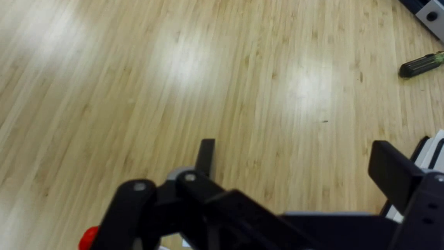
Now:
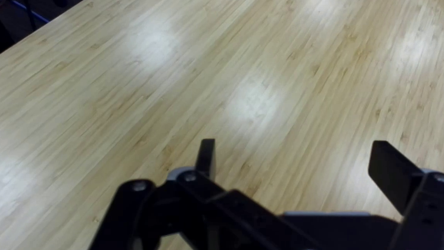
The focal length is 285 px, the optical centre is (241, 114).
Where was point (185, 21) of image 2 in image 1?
[11, 26]
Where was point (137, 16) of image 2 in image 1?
out of view
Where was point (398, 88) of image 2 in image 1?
[264, 26]
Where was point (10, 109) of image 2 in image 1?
out of view
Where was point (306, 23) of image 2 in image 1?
out of view
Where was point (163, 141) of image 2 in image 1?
[29, 167]
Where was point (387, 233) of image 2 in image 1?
on the gripper
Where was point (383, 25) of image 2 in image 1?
out of view
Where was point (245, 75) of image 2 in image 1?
[101, 65]
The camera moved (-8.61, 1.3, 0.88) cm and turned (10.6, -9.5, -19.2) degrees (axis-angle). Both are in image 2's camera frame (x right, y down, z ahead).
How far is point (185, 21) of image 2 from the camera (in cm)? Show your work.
Match in image 1: (11, 26)
Lens distortion: small
Without the rotation = (11, 26) rotated by (-10.6, 9.5, 19.2) degrees = (115, 34)
Parallax in x = 115 - 185 = -70 px
Pixels from centre = 115 - 241 = -126 px
Depth = (focal length × move right - pixels from centre × move ahead) / parallax = (285 × (-8.61) - (-126) × 0.88) / (-70) = (-2453.85 - (-110.88)) / (-70) = -2342.97 / (-70) = 33.5 cm
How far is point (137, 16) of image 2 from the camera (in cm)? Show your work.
Match in image 1: out of view, so can't triangulate
Estimated depth ≈ 32.5 cm
